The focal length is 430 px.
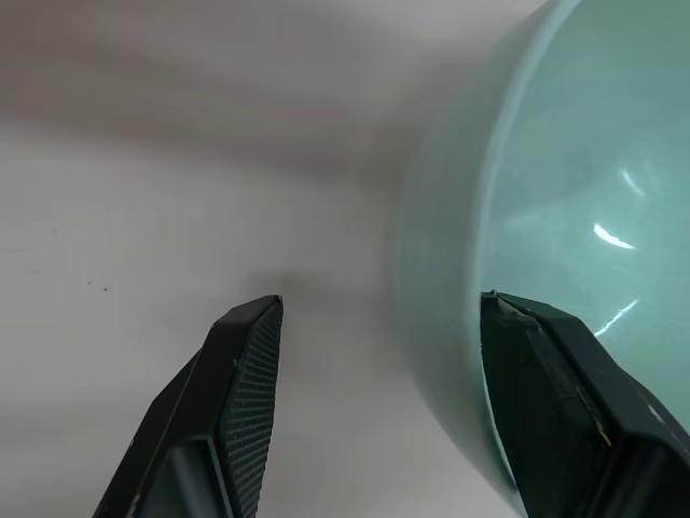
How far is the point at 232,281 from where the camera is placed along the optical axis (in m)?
0.107

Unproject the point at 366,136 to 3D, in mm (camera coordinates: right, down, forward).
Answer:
(8, -35, 120)

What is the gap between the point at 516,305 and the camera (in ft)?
0.271

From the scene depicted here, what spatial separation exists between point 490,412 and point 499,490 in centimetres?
1.4

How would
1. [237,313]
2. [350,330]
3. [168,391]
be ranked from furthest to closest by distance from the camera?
[350,330], [237,313], [168,391]

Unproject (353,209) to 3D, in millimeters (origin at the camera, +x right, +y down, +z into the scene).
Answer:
(5, -14, 119)

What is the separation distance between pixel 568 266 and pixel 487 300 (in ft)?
0.216

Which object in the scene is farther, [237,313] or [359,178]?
[359,178]

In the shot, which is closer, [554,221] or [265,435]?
[265,435]

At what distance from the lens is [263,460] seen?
80 mm

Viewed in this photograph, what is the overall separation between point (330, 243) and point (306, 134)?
0.098ft

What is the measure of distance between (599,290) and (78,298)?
153mm

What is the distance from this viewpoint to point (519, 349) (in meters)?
0.075

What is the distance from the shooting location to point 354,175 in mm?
119

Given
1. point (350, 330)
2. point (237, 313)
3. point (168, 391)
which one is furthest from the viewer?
point (350, 330)

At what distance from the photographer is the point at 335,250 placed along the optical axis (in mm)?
117

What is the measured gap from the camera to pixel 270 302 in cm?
9.6

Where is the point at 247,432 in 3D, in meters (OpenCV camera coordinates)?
(-0.015, 0.029, 0.070)

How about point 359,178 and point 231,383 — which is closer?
point 231,383

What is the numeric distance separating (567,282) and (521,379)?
7.6cm

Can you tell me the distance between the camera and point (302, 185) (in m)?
0.113

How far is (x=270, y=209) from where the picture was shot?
0.109 metres
